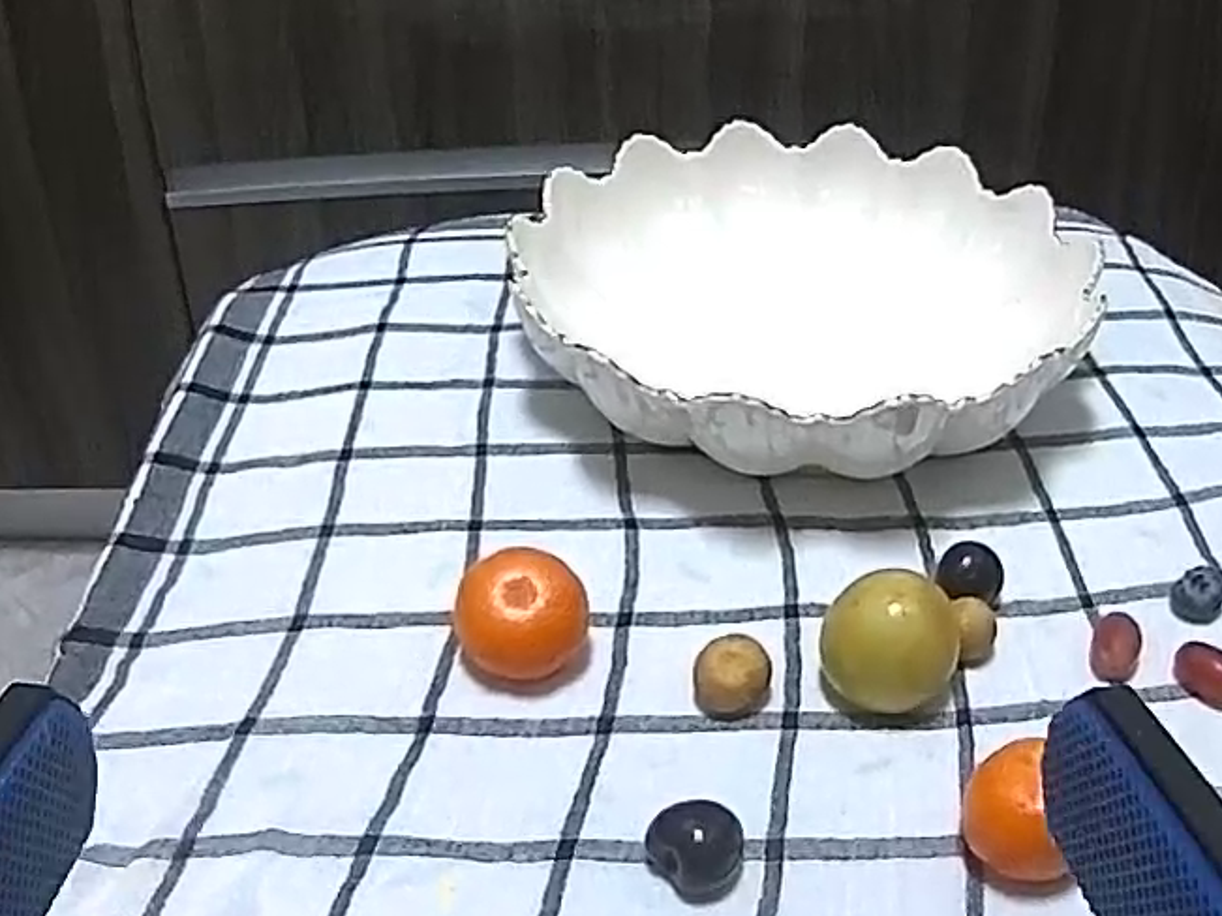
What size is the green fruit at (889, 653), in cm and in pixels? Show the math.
Actual size ≈ 4.8 cm
Endpoints: (889, 569), (889, 716)
Size in pixels = 716 - 569 = 147 px
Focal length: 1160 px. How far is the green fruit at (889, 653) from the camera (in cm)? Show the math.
Depth = focal length × actual size / size in pixels = 1160 × 4.8 / 147 = 37.9 cm
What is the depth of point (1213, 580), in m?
0.382
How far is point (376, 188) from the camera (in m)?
0.946
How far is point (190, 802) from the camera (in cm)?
33.9
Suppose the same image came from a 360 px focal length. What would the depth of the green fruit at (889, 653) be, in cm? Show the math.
Depth = focal length × actual size / size in pixels = 360 × 4.8 / 147 = 11.8 cm
